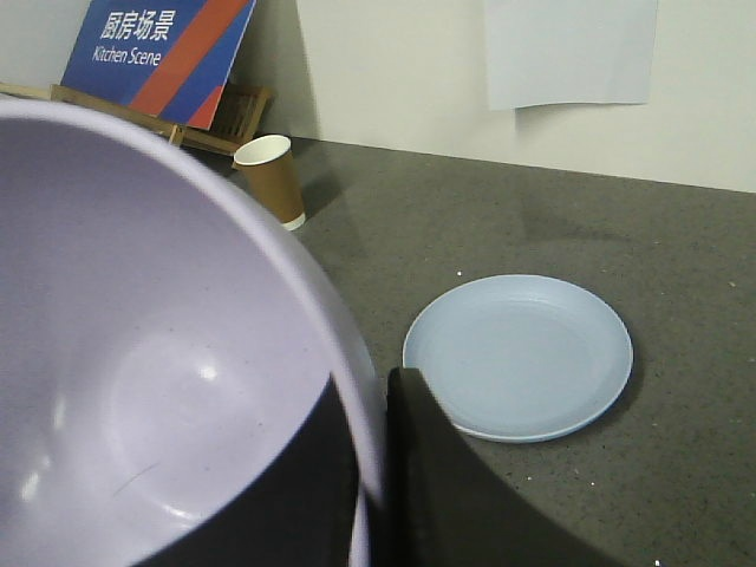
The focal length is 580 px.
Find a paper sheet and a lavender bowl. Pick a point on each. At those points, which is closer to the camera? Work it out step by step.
Paper sheet: pixel (568, 50), depth ≈ 76.4 cm
Lavender bowl: pixel (143, 356), depth ≈ 16.2 cm
Comparison: 16.2 < 76.4
Closer: lavender bowl
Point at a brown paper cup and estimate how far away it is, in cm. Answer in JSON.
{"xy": [272, 180], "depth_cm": 85.6}
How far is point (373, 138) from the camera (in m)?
1.10
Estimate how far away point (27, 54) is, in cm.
122.3
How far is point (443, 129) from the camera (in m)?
0.99
